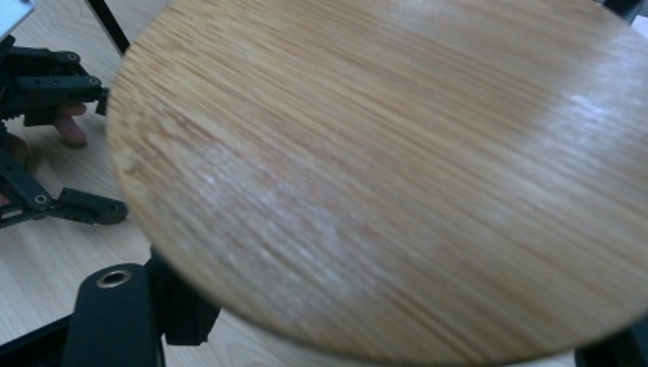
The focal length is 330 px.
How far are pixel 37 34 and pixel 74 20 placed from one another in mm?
39

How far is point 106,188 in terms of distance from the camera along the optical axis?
24.7 centimetres

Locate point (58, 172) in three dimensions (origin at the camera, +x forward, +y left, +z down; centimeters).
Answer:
(25.6, 20.5, -0.9)

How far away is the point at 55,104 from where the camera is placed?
22.9 cm

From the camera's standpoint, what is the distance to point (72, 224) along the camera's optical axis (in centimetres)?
23.1

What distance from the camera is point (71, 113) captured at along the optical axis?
0.247 m

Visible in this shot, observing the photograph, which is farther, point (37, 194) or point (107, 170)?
point (107, 170)

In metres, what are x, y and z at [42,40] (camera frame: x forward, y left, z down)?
(0.350, 0.298, -0.151)

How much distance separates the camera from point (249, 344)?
187 millimetres

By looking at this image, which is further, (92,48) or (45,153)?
(92,48)

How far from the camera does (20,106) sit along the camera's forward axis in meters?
0.211

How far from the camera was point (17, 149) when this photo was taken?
9.61 inches

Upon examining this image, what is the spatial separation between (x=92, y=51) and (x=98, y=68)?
3.2 centimetres

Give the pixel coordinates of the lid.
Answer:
(398, 176)

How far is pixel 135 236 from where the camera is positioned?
225mm

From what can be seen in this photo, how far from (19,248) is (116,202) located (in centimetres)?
8.0

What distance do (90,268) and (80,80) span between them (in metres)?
0.132

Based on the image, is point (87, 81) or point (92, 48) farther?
point (92, 48)
